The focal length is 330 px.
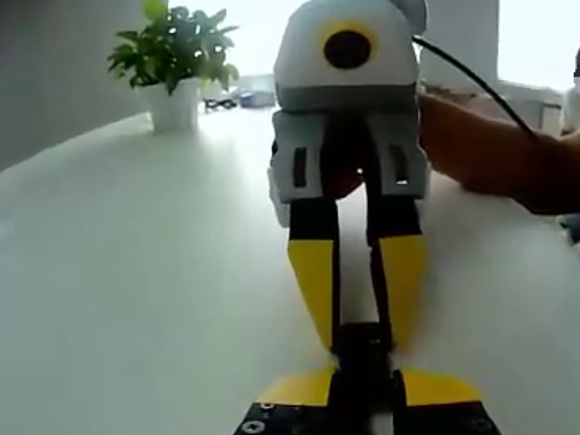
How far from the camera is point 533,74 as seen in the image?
6.234 ft

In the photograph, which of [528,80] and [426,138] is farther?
[528,80]

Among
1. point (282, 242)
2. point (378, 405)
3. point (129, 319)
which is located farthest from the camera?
point (282, 242)

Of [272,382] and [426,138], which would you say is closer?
[272,382]

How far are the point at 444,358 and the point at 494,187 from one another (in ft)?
0.75

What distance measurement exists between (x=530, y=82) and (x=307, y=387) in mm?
2811

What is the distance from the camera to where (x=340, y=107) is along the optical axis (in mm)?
183

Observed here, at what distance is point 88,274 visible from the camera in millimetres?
221

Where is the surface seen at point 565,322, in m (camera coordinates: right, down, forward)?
(0.147, 0.060, 0.130)

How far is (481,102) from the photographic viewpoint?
6.061 ft

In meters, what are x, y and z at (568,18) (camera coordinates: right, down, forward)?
(2.156, -1.694, 1.634)

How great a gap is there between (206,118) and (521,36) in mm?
2362

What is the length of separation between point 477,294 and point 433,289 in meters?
0.03

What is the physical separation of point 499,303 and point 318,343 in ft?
0.34

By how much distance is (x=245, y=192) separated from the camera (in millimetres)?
347

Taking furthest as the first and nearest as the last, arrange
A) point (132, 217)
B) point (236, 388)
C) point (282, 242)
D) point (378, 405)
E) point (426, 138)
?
point (132, 217), point (426, 138), point (282, 242), point (236, 388), point (378, 405)

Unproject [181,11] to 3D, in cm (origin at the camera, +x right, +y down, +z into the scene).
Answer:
(-33.0, -55.7, 76.6)

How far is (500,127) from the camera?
0.868 ft

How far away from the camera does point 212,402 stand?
0.407ft

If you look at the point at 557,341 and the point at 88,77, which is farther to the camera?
the point at 88,77

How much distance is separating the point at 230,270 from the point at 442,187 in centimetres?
23.7

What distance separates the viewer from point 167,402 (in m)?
0.12

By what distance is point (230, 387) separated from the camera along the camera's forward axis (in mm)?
132
